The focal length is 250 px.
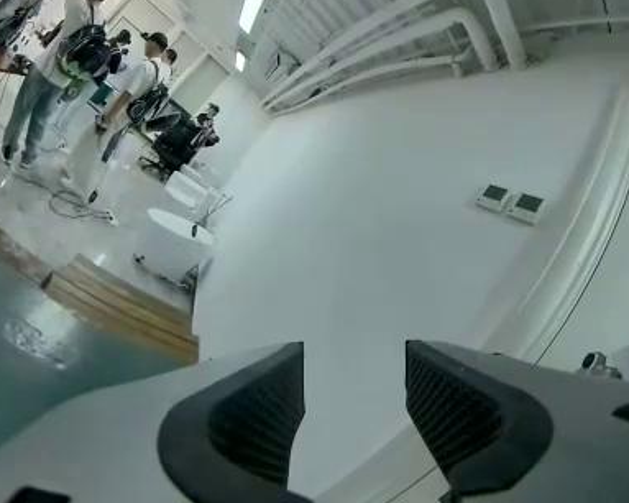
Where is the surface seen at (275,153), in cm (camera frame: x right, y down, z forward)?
(-53.5, -125.3, 308.1)

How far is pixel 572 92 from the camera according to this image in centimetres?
47.8

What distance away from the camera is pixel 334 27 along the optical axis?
72.38 inches

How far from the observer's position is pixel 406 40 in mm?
1091

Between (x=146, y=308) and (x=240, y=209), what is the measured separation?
4.854 feet

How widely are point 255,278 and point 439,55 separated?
5.736 ft

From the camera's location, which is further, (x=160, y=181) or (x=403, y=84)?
(x=160, y=181)

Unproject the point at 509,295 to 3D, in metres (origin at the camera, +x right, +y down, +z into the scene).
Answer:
(0.441, 0.112, 0.464)

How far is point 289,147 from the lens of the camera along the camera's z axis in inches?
107.63

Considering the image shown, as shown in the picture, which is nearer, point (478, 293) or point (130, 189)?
point (478, 293)

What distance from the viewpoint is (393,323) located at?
682 millimetres

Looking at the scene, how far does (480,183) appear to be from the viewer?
0.660 metres

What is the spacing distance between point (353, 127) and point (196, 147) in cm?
391.7

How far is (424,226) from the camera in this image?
76.4 centimetres

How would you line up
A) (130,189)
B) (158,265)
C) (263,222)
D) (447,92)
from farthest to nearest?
(130,189) > (158,265) > (263,222) > (447,92)

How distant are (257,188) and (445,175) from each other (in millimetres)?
2291

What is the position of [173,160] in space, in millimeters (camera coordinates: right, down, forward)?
(-2601, -1577, 4123)

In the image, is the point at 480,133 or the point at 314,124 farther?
the point at 314,124

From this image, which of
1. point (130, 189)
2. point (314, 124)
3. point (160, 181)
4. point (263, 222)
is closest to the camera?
point (263, 222)

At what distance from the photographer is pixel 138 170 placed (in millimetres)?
3615

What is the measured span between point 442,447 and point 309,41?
3.356 meters

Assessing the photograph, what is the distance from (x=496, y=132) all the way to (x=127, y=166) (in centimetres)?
459.7

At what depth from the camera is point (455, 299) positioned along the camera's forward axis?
1.874 feet
